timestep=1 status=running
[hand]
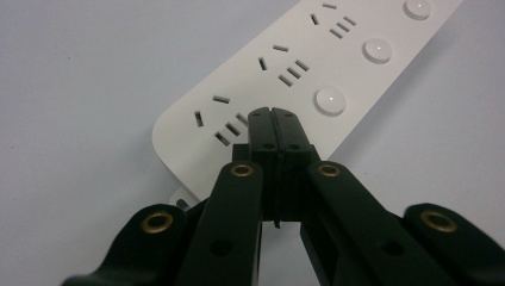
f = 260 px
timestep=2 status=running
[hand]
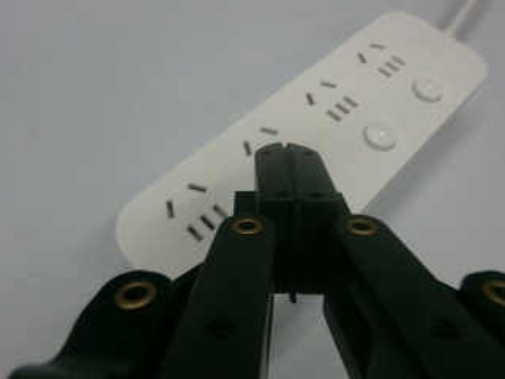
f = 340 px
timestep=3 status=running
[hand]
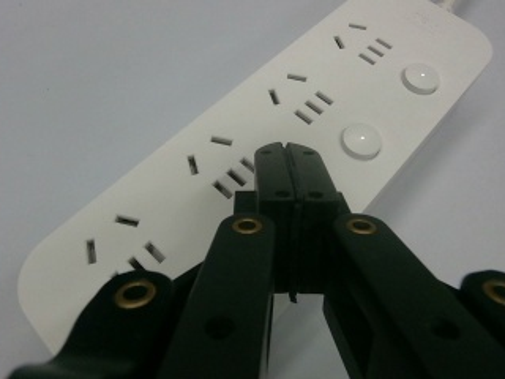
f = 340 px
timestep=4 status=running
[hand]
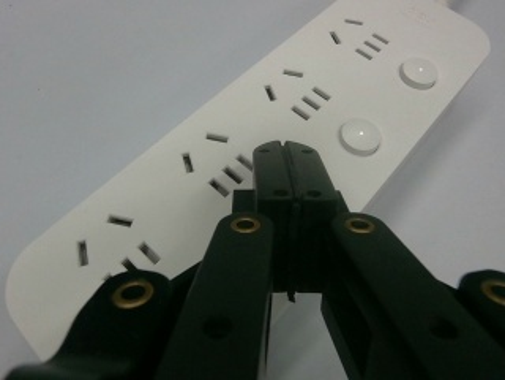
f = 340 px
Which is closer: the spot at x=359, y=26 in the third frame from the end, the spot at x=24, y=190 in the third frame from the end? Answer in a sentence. The spot at x=24, y=190 in the third frame from the end is closer.
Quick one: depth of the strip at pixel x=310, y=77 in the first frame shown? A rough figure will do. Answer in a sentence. The strip at pixel x=310, y=77 in the first frame shown sits about 13 centimetres away.
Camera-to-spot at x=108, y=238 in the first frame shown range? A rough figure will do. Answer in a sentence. The spot at x=108, y=238 in the first frame shown sits about 12 centimetres away.
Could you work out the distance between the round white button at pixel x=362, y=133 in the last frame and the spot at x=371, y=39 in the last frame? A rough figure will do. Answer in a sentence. They're about 5 centimetres apart.
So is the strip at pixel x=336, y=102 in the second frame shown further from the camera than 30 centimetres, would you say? No.
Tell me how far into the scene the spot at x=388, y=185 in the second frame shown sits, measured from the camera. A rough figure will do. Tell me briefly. 15 centimetres or so.
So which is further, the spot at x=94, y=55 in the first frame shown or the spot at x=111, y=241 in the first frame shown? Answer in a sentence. The spot at x=94, y=55 in the first frame shown is further.
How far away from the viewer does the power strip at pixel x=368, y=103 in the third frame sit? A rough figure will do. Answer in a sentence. I'd estimate 13 centimetres.
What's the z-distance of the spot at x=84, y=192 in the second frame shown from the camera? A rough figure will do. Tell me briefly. Somewhere near 17 centimetres.
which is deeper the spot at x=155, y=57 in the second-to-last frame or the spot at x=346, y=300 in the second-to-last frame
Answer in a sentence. It would be the spot at x=155, y=57 in the second-to-last frame.
